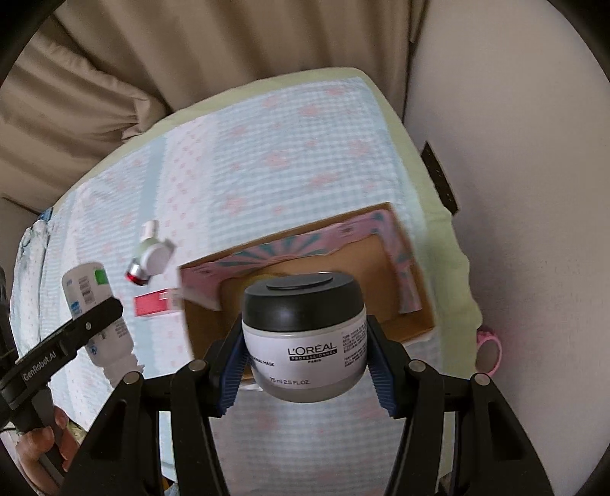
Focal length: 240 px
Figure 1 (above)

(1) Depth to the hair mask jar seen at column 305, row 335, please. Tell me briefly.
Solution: Estimated at 7.9 centimeters.
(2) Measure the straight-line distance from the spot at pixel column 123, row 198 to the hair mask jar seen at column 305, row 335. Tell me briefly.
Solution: The distance is about 71.2 centimeters.
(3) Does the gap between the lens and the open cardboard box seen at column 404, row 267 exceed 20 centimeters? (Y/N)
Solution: Y
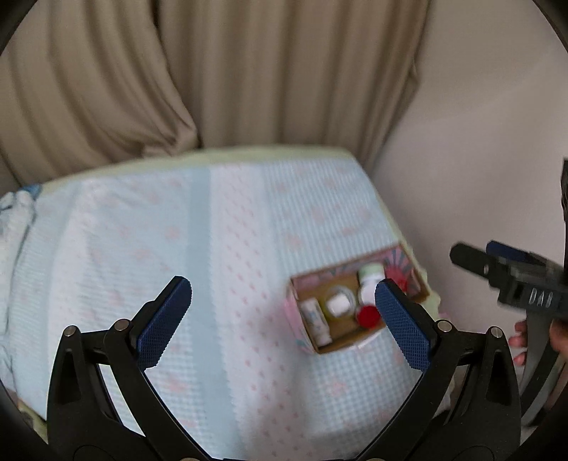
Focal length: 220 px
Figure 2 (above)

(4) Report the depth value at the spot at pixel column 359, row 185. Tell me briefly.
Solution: Depth: 78.6 centimeters.
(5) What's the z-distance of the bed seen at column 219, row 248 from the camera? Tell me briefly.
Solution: About 56.0 centimeters.
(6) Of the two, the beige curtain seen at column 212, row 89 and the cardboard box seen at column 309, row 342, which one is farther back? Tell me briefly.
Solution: The beige curtain, I'd say.
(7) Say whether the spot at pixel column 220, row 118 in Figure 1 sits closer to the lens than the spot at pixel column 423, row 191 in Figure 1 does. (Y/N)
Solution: N
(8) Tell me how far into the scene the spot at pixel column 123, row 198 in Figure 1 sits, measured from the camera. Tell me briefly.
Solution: Maybe 50.9 centimeters.
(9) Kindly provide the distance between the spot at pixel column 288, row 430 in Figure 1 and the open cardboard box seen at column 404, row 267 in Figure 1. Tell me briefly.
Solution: Straight line: 31.4 centimeters.
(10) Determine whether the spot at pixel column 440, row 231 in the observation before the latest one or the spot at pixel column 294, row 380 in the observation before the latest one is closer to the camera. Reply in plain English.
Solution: Looks like the spot at pixel column 294, row 380 in the observation before the latest one.
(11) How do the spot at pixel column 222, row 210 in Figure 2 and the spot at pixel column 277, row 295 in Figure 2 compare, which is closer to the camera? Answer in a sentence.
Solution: The spot at pixel column 277, row 295 in Figure 2 is closer.
